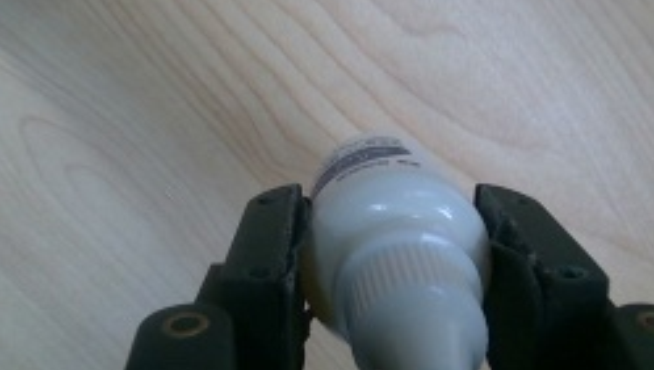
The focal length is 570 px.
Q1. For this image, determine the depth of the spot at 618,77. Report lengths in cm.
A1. Estimated at 18.9 cm.

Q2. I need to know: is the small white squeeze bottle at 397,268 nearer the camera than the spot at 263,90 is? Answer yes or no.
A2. yes

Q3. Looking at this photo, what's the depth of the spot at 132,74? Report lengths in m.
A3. Depth: 0.193 m.

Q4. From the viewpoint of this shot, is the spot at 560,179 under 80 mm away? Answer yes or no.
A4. no

